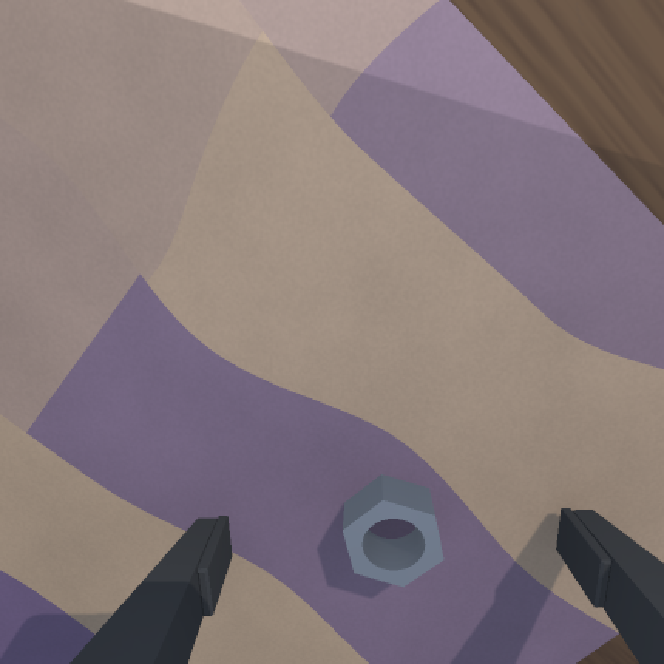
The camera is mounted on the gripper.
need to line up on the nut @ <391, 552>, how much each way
0.000 m to the left and 0.005 m down.

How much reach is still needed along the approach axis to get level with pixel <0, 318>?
0.007 m.

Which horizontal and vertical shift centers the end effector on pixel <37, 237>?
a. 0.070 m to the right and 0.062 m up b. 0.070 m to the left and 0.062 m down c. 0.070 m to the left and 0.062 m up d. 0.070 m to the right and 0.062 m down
c. 0.070 m to the left and 0.062 m up

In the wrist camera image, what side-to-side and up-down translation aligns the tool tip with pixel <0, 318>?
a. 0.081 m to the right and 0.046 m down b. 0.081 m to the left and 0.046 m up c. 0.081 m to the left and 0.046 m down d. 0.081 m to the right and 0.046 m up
b. 0.081 m to the left and 0.046 m up

